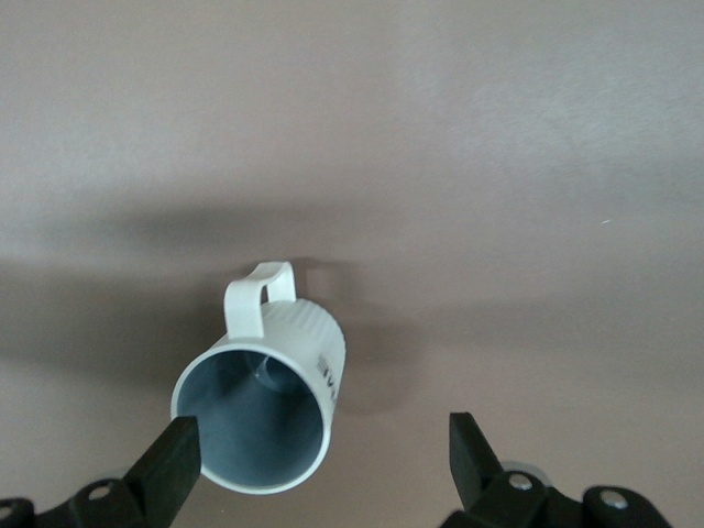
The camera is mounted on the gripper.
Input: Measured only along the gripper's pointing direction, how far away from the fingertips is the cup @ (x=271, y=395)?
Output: It's 11.8 cm.
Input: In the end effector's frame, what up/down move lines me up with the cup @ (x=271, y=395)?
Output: It's 4.1 cm down.
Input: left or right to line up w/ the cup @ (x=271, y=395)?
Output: The answer is left.
